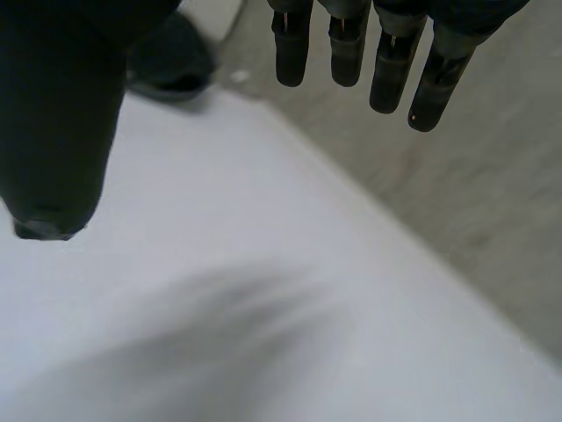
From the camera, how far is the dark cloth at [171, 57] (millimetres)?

Approx. 509 mm

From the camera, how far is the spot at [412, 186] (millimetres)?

Approx. 649 mm

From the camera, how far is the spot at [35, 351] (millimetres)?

Approx. 168 mm

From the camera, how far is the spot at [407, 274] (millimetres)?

Approx. 481 mm

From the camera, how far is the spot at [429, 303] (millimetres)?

Approx. 449 mm

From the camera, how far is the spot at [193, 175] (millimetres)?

Approx. 381 mm

